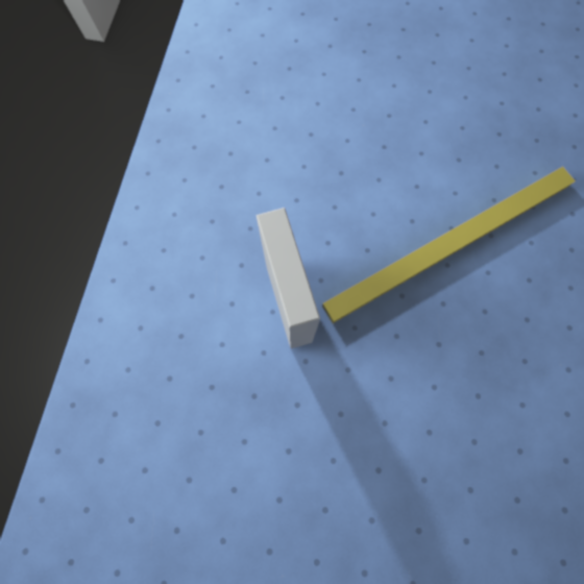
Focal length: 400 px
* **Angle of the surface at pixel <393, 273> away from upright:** 90 degrees
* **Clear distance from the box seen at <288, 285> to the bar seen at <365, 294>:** 0.016 meters
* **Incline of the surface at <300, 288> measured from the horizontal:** 0 degrees
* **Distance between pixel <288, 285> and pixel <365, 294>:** 0.107 meters
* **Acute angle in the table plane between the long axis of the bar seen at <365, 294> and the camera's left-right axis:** 30 degrees
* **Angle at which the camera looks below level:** 75 degrees
